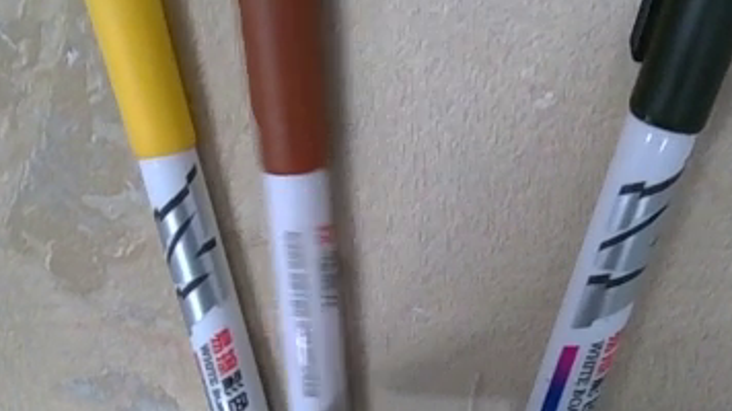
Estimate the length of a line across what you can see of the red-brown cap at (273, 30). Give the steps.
True size ≈ 1.2 cm
Edges: (244, 34), (321, 25)
Apparent size = √((321 − 244)² + (34 − 25)²) = 78 px
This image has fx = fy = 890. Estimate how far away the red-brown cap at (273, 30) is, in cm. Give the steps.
Depth = focal length × true size ÷ apparent size = 890 × 1.2 ÷ 78 = 13.7 cm
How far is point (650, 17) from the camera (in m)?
0.120
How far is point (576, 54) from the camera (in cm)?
12.8
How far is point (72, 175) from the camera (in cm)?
16.9
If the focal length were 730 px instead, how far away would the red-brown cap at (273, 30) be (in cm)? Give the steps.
Depth = focal length × true size ÷ apparent size = 730 × 1.2 ÷ 78 = 11.2 cm
